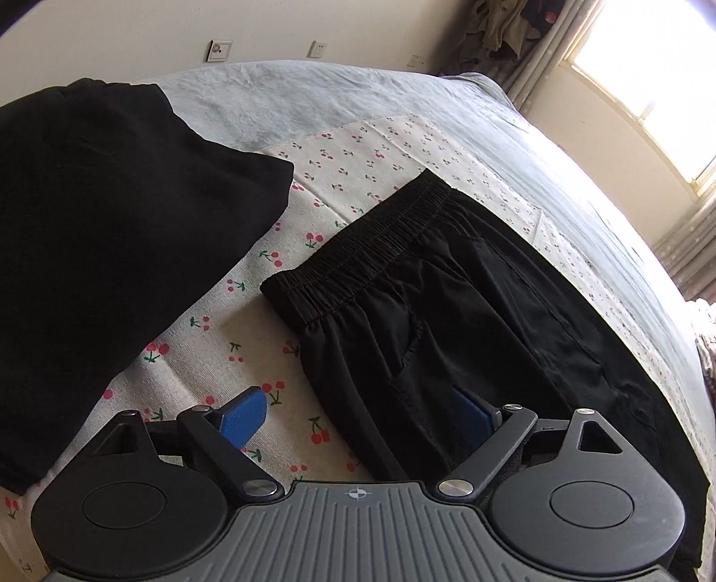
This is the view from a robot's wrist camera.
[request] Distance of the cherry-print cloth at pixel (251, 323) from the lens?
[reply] Looks like 196 millimetres.
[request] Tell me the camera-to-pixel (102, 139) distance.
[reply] Estimated at 155 millimetres.
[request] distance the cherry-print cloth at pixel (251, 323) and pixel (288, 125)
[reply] ~258 millimetres
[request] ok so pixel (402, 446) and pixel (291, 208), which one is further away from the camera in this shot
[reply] Pixel (291, 208) is more distant.
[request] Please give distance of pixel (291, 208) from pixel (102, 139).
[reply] Straight line: 162 millimetres.
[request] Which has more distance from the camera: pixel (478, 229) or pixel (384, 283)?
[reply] Pixel (478, 229) is deeper.
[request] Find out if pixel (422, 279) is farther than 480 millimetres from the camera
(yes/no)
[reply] no
